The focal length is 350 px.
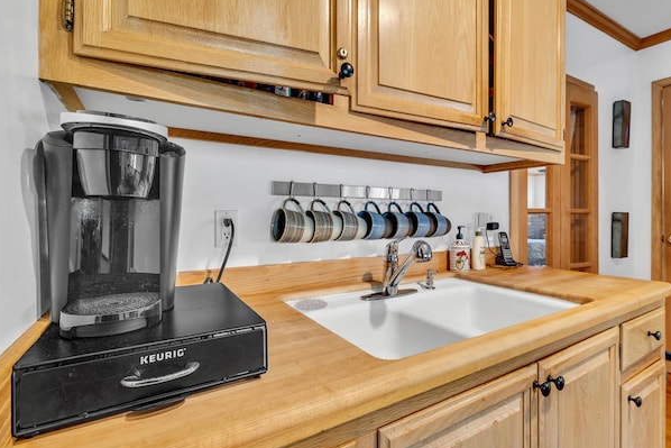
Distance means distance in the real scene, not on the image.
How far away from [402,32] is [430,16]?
0.42 ft

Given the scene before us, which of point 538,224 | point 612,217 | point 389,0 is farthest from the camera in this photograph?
point 612,217

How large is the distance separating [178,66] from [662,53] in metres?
3.19

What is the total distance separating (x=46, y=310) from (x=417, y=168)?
128 centimetres

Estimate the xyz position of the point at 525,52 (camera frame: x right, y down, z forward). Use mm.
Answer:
(661, -599, 1215)

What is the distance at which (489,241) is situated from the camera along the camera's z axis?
5.63 ft

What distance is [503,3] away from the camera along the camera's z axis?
3.70 ft

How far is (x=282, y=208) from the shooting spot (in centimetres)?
116

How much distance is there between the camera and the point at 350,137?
105cm

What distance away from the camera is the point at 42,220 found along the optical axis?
0.54 metres

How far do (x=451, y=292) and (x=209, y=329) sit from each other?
1.01 metres

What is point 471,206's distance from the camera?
65.6 inches

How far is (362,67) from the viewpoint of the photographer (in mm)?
859

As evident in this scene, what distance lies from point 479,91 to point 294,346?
93cm

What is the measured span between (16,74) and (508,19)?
1.31 m

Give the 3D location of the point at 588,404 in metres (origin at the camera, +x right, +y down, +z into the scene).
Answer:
(0.70, 0.50, 0.99)

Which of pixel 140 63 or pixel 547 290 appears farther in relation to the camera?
pixel 547 290

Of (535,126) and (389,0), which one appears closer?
(389,0)

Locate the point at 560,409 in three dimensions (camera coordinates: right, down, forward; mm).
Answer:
(563, 464, 892)

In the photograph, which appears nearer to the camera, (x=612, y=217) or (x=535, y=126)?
(x=535, y=126)

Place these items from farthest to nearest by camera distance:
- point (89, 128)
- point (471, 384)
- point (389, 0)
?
point (389, 0) > point (471, 384) > point (89, 128)

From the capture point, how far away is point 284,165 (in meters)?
1.17

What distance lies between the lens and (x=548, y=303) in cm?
115
